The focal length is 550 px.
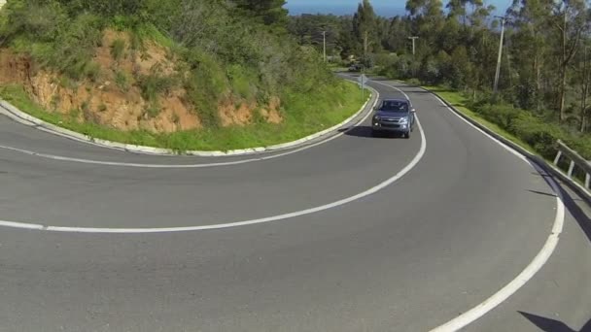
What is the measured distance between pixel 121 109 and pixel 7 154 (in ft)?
17.0

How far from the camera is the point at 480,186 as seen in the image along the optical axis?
12953 mm

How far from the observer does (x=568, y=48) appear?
51.6 metres

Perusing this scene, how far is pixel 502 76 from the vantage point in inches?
2820

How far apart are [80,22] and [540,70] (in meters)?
59.2

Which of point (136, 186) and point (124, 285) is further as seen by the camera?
point (136, 186)

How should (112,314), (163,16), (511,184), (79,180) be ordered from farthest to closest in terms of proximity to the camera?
(163,16) > (511,184) > (79,180) > (112,314)

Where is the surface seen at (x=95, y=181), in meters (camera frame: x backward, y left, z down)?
(-10.56, 3.82, 0.29)

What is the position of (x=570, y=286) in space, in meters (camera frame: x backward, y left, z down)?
(-6.79, -3.38, 1.49)

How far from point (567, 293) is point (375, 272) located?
2260mm

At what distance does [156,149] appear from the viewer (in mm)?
15664

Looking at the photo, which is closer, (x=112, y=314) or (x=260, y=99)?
(x=112, y=314)

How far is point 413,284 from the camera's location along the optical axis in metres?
6.46

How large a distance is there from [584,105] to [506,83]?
1960 cm

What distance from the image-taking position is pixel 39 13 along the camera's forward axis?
55.9 feet

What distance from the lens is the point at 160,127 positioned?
17188mm

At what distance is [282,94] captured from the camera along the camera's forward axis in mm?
26219

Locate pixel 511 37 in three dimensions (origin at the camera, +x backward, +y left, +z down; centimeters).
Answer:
(-6719, -2631, -1567)

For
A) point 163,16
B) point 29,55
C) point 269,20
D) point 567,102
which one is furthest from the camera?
point 567,102

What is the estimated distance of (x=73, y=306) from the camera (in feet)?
17.4

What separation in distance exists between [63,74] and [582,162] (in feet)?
48.2

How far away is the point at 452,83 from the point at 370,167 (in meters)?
57.3

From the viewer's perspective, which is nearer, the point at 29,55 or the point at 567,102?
the point at 29,55
